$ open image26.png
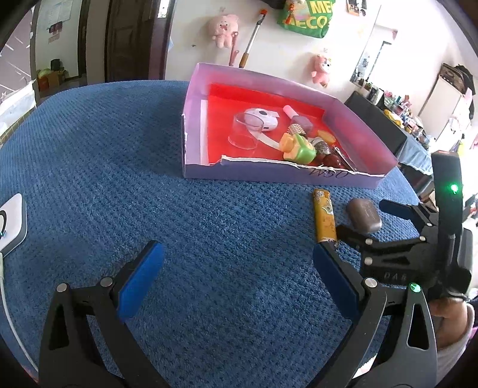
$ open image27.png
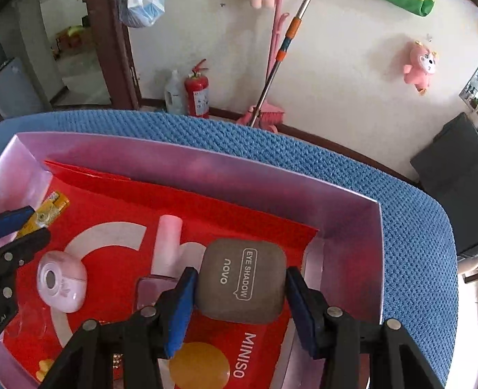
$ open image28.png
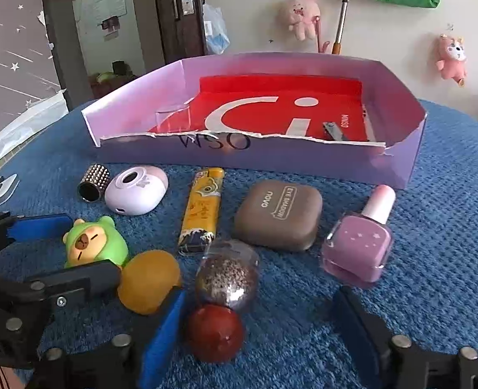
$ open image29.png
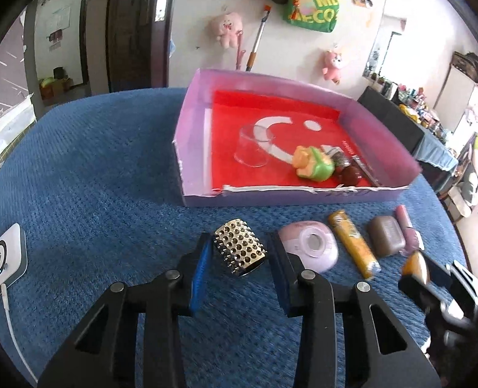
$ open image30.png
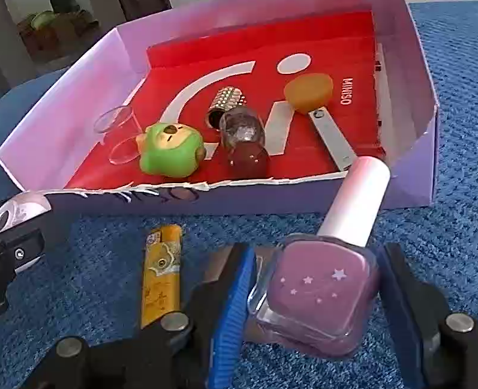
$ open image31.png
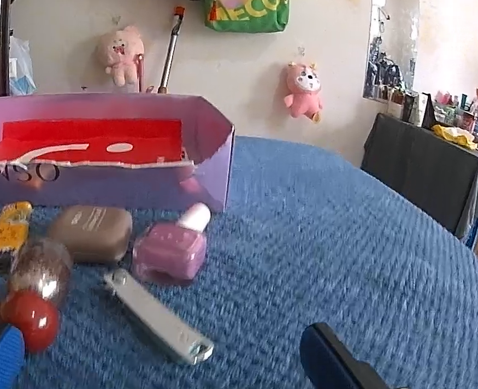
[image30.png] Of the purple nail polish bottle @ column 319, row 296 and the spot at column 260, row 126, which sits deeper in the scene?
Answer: The spot at column 260, row 126 lies farther out.
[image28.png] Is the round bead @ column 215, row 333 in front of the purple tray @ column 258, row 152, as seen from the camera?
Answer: Yes
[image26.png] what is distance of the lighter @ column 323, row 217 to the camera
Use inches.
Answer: 6.7 inches, roughly.
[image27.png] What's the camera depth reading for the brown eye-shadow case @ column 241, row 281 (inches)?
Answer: The brown eye-shadow case @ column 241, row 281 sits about 4.0 inches away.
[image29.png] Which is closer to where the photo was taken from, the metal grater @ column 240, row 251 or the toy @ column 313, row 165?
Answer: Looks like the metal grater.
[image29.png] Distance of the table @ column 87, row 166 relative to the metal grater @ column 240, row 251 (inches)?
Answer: ~7.9 inches
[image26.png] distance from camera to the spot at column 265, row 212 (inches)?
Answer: I'd say 6.6 inches.
